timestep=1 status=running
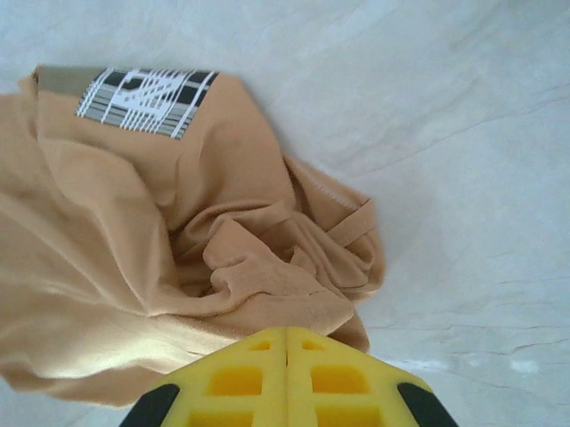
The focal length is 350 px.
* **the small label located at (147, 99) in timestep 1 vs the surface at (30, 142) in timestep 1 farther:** The surface at (30, 142) in timestep 1
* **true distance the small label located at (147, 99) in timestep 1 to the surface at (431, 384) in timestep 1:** 0.255 m
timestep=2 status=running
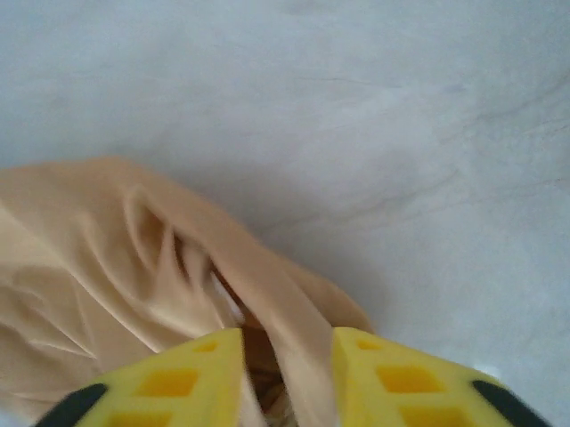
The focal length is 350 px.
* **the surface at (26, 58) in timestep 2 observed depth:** 0.328 m
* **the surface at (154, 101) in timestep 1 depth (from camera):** 0.226 m
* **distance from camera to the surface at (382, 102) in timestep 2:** 0.240 m
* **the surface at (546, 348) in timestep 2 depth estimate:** 0.229 m
